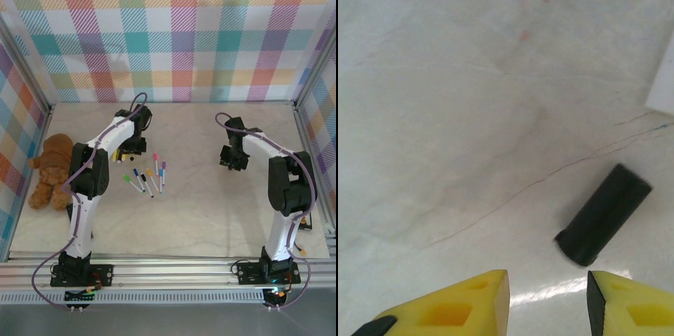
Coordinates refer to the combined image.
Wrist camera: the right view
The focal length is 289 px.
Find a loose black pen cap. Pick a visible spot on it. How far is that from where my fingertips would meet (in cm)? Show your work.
Where the fingertips would meet: pixel (548, 285), depth ≈ 9.3 cm
Loose black pen cap: pixel (605, 214), depth ≈ 10.0 cm
Ahead = object depth − fingertip depth = 10.0 − 9.3 = 0.7 cm
Right of the fingertips ≈ 2.0 cm
Down from the fingertips ≈ -2.2 cm
Distance = √(ahead² + right² + down²) = √(0.7² + 2.0² + (-2.2)²) = 3.1 cm
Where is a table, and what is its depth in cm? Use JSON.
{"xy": [424, 110], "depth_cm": 11.0}
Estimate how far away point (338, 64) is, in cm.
10.9
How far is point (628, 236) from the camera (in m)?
0.113
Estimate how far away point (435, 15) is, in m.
0.101
